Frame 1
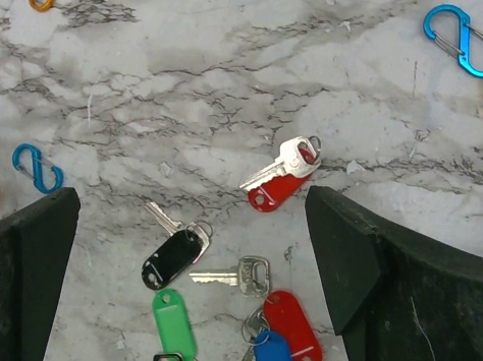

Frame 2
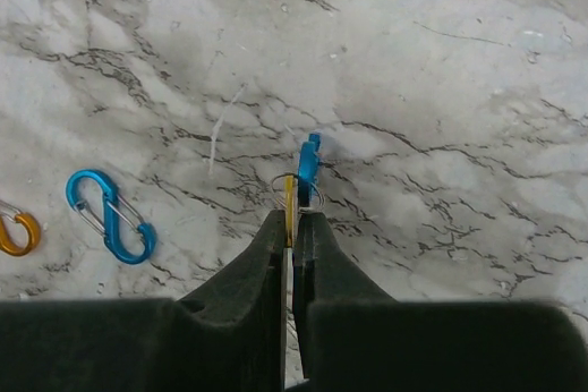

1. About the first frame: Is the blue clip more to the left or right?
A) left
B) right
B
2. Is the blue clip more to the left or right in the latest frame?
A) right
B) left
B
